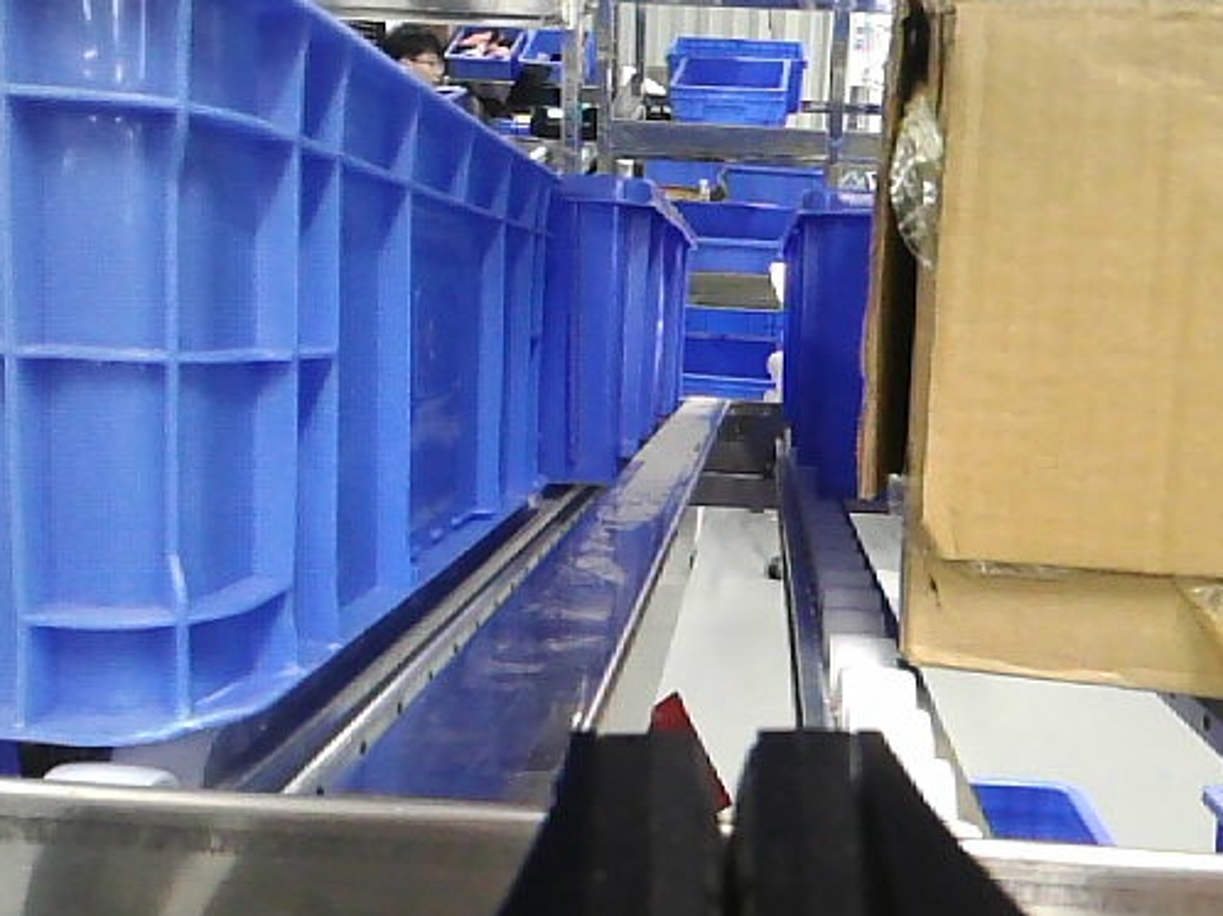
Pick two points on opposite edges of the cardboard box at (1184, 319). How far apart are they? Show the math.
Real size ≈ 19.1 cm
Edges: (1184, 3), (1184, 693)
Size in the image = 693 - 3 = 690 px
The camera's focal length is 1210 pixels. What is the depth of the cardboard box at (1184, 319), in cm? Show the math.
Distance from the camera = focal length × real size / size in the image = 1210 × 19.1 / 690 = 33.5 cm
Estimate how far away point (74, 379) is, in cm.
24.4
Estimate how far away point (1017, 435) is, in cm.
34.3
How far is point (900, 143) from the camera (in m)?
0.34
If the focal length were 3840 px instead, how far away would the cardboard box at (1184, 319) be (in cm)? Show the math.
Distance from the camera = focal length × real size / size in the image = 3840 × 19.1 / 690 = 106.3 cm
